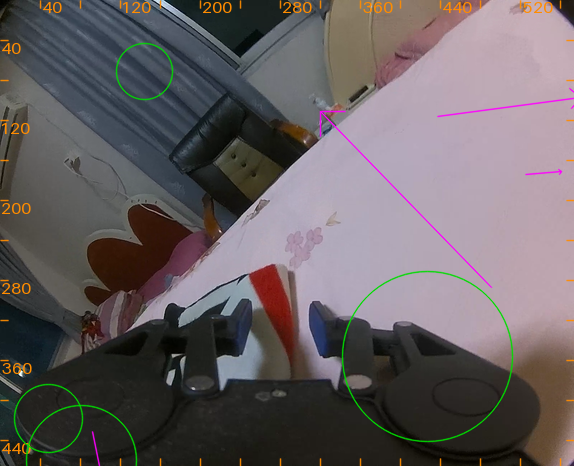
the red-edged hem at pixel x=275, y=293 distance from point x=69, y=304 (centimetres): 264
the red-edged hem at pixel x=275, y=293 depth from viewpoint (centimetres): 18
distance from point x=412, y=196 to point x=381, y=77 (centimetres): 138
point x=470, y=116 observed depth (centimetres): 15
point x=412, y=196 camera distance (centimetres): 16
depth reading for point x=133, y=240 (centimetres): 171
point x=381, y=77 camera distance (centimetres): 115
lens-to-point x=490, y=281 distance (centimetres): 9
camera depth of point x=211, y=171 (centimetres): 125
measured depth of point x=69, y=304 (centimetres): 186
